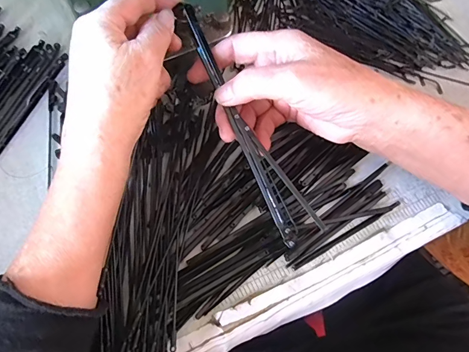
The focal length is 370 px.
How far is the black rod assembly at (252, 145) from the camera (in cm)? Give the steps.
Edges: (189, 4), (317, 227)
Physical size ≈ 18.0 cm
Apparent size = sqrt((317 - 189)^2 + (227 - 4)^2) = 257 px
Depth = focal length * physical size / apparent size = 370 * 18.0 / 257 = 25.9 cm
